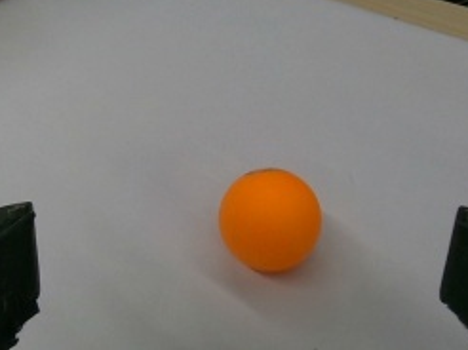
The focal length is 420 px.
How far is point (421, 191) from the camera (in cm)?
19.3
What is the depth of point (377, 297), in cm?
16.1
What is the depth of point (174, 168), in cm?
20.7
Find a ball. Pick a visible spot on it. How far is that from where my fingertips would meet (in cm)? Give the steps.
Where the fingertips would meet: at (229, 208), depth ~ 11.2 cm
Ball: at (271, 219), depth ~ 15.1 cm
Forward = object depth - fingertip depth = 15.1 - 11.2 = 3.9 cm
Right of the fingertips ~ 1.8 cm
Down from the fingertips ~ 0.6 cm
Straight-line distance = sqrt(forward**2 + right**2 + down**2) = sqrt(3.9**2 + 1.8**2 + 0.6**2) = 4.3 cm
